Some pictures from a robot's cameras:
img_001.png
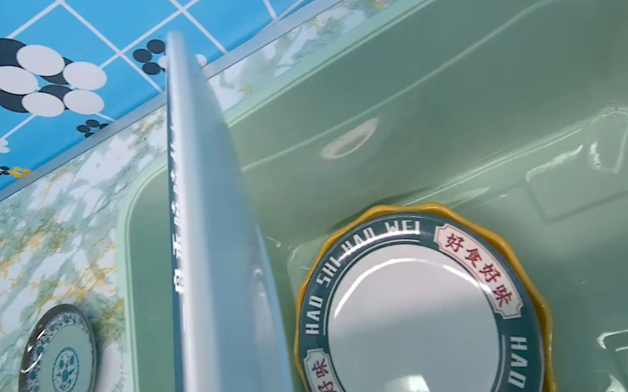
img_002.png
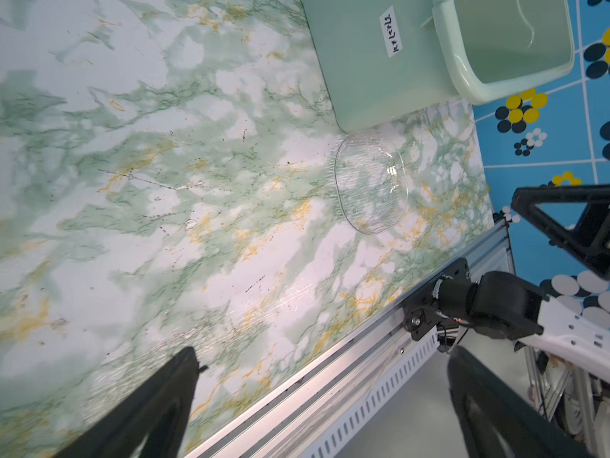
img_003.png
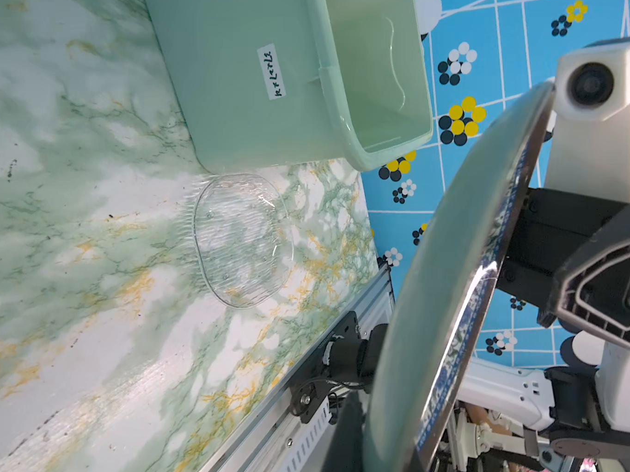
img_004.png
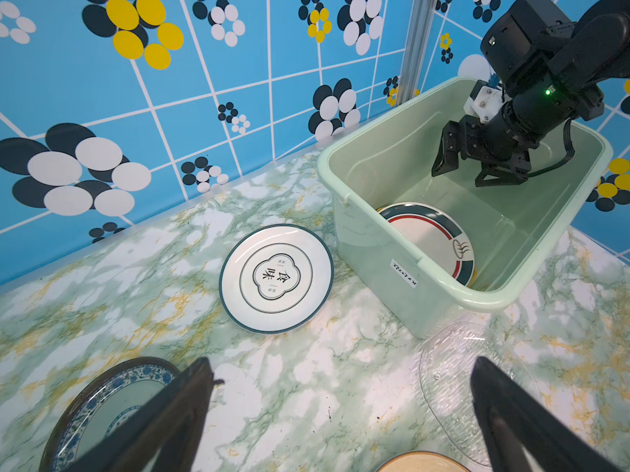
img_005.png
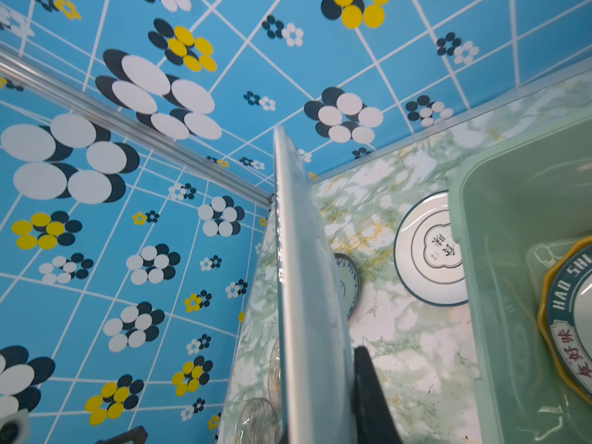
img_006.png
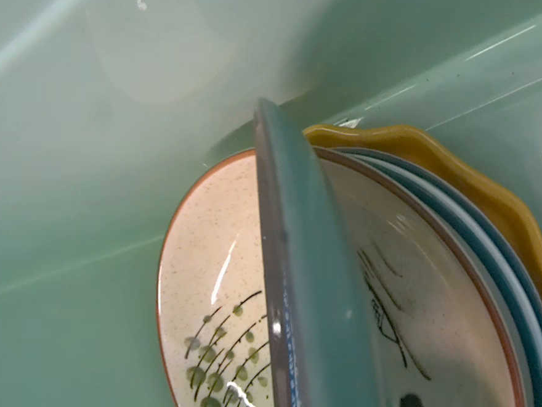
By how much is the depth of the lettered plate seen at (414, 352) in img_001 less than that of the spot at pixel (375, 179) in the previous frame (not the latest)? 9.3 in
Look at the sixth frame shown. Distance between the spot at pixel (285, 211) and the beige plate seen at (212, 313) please Approx. 5.5 in
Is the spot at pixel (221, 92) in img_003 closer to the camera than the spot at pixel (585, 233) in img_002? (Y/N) N
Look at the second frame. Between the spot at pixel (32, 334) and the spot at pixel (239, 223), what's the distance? Approx. 7.0 in
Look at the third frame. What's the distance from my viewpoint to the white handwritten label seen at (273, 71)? Approx. 10.4 in
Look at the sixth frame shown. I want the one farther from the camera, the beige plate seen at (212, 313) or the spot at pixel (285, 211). The beige plate seen at (212, 313)
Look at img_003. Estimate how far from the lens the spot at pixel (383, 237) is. Approx. 30.2 in
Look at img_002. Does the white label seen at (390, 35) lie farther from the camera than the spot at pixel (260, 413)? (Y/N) N
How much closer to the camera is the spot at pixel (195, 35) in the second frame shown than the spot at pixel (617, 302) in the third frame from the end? 4.6 in
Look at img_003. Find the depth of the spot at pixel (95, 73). Approx. 11.4 in
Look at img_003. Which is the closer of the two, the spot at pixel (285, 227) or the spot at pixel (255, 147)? The spot at pixel (255, 147)
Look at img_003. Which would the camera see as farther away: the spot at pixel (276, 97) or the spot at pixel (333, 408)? The spot at pixel (333, 408)
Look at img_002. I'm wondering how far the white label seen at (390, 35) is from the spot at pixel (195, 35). Approx. 8.1 in
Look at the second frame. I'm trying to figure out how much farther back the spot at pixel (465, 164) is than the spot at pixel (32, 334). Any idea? Approx. 12.3 in
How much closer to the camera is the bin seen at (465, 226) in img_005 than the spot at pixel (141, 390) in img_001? 1.4 in
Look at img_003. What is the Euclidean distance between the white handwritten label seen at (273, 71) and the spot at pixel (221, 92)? Approx. 2.6 in
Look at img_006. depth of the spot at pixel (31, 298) Approx. 8.4 in
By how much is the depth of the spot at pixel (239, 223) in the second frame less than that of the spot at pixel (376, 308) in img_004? 4.7 in
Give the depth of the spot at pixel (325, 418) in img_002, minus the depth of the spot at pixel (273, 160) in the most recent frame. 10.2 in
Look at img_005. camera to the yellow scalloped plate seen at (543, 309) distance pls Approx. 10.4 in
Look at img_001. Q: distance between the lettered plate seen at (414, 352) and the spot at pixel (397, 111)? Approx. 6.9 in
